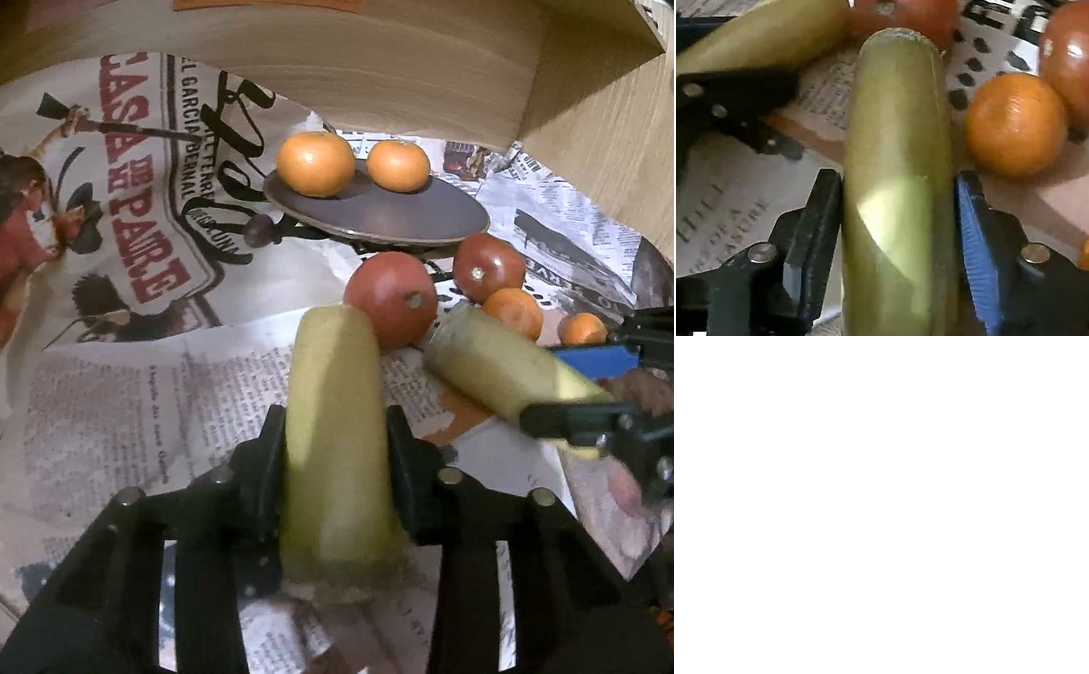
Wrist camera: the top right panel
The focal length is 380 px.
### Find the distance between the loose orange at x=1016, y=126 and the camera. Report lengths in meters. Leave out the unit.
0.114

### Which object, point x=770, y=182 or point x=1016, y=285, has more distance to the camera?
point x=770, y=182

### How far off is point x=737, y=60 from whoever took this picture in meters? Leave out the unit.
0.142

### In the actual world, point x=1005, y=44 is how far from the loose orange at x=1016, y=126 in meters? Leave out the unit.
0.072

### Can you tell how far point x=1005, y=44 is from the camera in meters? Leave out the unit.
0.167

### how far away is point x=920, y=280 from the camera in this shot
Report lengths in meters. Leave out the unit.
0.095

